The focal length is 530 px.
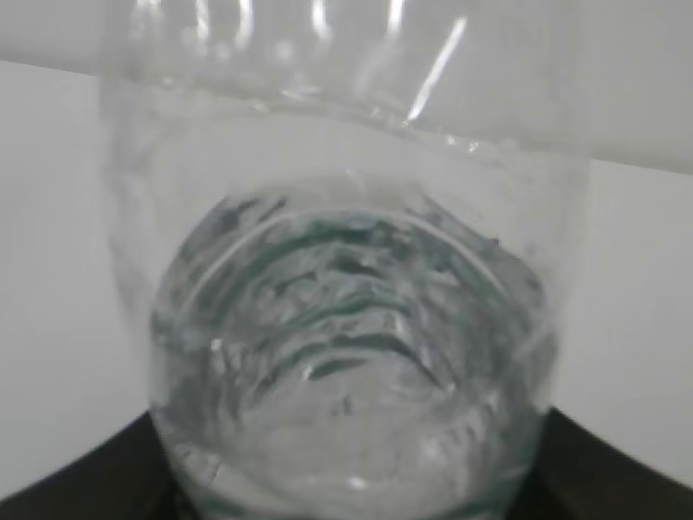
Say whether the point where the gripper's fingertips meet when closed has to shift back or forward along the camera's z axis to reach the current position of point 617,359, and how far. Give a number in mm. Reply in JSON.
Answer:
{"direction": "forward", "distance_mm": 123}

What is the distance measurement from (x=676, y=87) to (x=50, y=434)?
1.369ft

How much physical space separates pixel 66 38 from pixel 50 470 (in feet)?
1.35

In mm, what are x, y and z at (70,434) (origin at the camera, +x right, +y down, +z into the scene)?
(-104, 72, 200)

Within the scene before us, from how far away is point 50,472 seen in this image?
7.38 inches

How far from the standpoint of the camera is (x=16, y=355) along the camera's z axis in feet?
0.75

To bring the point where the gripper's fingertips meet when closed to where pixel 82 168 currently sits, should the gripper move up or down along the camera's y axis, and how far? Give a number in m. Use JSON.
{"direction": "up", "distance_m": 0.073}

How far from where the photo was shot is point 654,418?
0.22 metres

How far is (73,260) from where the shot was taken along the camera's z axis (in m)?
0.28

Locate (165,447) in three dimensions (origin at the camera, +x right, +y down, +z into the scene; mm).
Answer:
(-26, 29, 75)

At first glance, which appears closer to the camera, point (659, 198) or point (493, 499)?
point (493, 499)

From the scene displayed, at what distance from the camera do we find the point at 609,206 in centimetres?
35.0

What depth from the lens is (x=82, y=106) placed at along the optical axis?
431 mm

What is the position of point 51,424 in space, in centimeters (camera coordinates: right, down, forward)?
(-11.3, 6.9, 20.3)

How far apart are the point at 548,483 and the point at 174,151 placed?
0.31 metres

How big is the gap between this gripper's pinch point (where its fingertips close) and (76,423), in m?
0.14

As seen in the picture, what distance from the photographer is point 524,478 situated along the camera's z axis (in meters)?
0.07

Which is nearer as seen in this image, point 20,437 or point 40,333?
point 20,437

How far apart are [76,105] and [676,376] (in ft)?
1.47

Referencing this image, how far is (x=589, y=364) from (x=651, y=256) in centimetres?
10.5

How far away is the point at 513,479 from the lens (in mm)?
76

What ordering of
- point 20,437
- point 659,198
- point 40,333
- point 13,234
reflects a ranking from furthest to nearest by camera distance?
point 659,198 → point 13,234 → point 40,333 → point 20,437

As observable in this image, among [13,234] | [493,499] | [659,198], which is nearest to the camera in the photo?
[493,499]

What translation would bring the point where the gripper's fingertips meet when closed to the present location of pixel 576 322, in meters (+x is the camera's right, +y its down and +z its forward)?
(0.113, 0.015, 0.142)

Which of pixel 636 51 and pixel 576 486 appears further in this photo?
pixel 636 51

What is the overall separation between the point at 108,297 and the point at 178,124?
0.441 ft

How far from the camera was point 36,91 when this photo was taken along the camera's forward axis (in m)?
0.45
